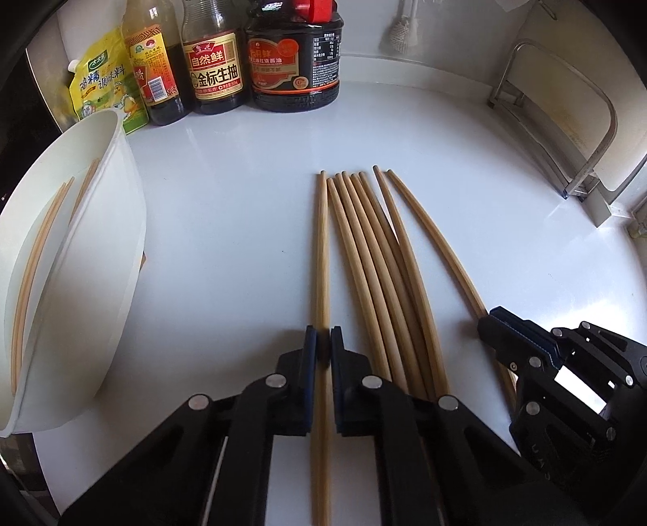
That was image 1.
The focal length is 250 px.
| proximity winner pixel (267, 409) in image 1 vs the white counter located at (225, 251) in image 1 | pixel (267, 409) in image 1 |
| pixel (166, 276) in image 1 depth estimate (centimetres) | 14.1 |
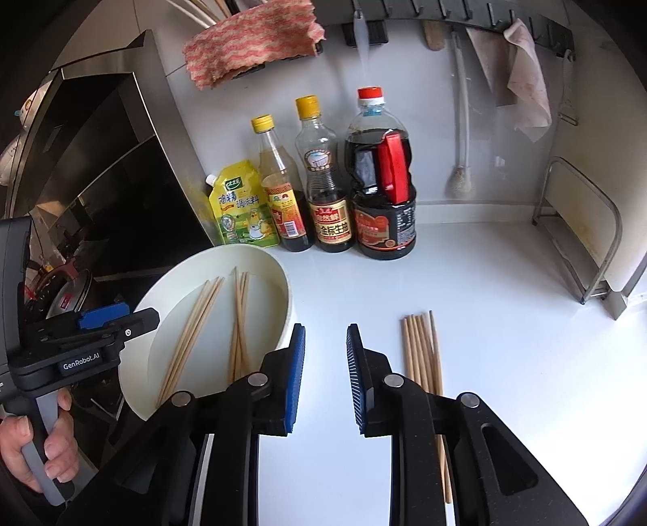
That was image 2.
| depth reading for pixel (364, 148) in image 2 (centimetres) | 28.2 |
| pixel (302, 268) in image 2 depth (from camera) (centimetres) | 42.5 |
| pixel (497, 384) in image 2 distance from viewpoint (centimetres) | 21.8 |
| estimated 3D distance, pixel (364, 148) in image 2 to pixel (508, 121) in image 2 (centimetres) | 28.0 |
